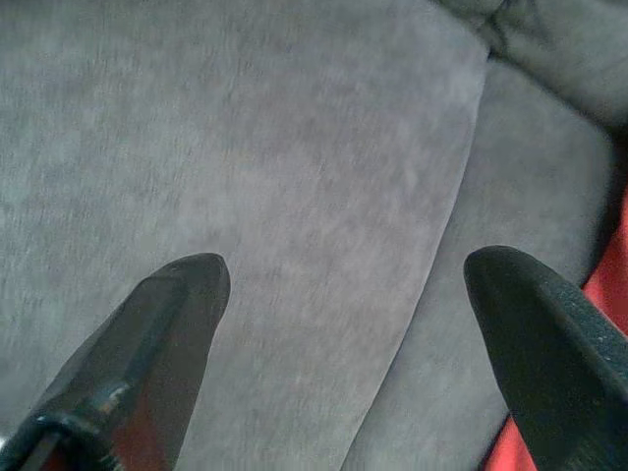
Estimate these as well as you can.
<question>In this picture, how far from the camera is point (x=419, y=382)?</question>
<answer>approximately 28 cm</answer>
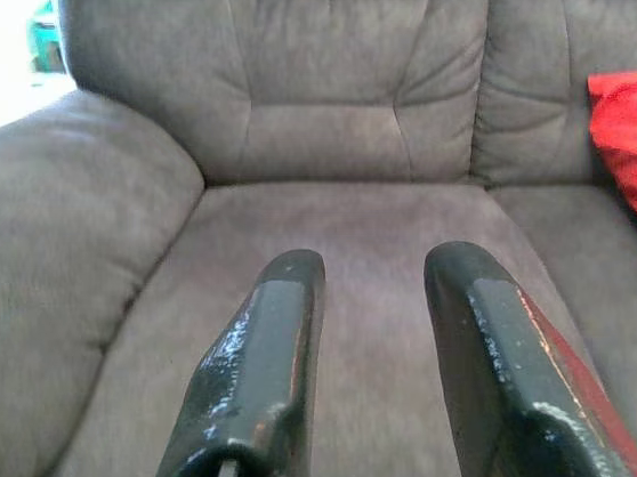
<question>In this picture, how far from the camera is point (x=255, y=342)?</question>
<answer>approximately 6 cm</answer>
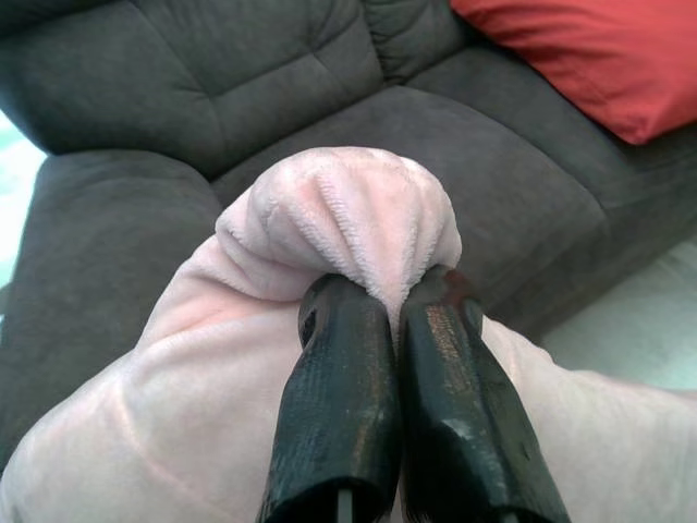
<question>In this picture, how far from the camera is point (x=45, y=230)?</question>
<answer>approximately 58 cm</answer>
